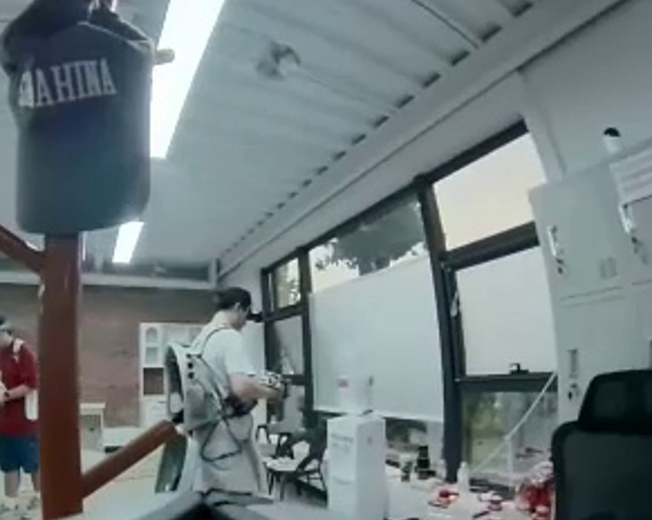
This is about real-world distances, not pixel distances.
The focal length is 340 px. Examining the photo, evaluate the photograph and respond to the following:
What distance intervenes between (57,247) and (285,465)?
2.87 metres

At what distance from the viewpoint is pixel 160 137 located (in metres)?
1.79

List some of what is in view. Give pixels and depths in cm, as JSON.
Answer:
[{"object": "cap", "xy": [81, 117], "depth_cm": 20.0}, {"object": "rack", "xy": [61, 404], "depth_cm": 17.1}]

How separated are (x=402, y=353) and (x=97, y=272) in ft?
13.76

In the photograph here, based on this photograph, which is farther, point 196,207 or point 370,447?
point 196,207

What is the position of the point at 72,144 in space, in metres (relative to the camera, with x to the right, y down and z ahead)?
(-0.177, -0.095, 0.201)

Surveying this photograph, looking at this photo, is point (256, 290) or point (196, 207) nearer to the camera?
point (196, 207)

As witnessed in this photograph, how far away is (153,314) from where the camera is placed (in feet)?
14.96

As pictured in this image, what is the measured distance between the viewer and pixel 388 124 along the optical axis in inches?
103.78

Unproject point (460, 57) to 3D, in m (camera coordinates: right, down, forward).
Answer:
(0.905, -1.273, 2.120)

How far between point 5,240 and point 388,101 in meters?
2.63

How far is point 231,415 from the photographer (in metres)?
1.43

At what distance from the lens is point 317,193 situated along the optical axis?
329.5cm

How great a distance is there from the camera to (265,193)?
348.3cm

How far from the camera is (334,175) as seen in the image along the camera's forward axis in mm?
3105

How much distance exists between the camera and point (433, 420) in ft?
8.10

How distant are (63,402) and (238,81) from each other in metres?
2.26

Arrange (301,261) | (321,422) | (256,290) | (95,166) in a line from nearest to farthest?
(95,166) < (321,422) < (301,261) < (256,290)
